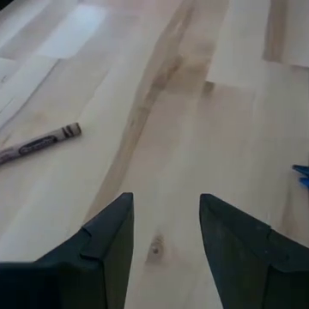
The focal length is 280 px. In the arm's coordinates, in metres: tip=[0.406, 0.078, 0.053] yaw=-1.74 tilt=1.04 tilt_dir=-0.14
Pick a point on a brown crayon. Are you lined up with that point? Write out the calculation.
Brown crayon: at (21, 148)
Where the gripper would land if lowered straight down: (166, 259)
Offset right in the image ~ -0.102 m
Offset up in the image ~ 0.080 m
Image right, in the arm's axes = (cos(yaw), sin(yaw)) = (cos(-1.74), sin(-1.74)) = (-0.168, -0.986)
Image up, in the arm's axes = (-sin(yaw), cos(yaw)) = (0.986, -0.168)
Move = offset right * image right + offset up * image up = -0.102 * (-0.168, -0.986) + 0.080 * (0.986, -0.168) = (0.096, 0.087) m
Target = tip + move = (0.406, 0.078) + (0.096, 0.087) = (0.502, 0.165) m
Length of the move = sqrt(0.096**2 + 0.087**2) = 0.130 m
Lined up (within 0.02 m)? 0.130 >= 0.02, so no
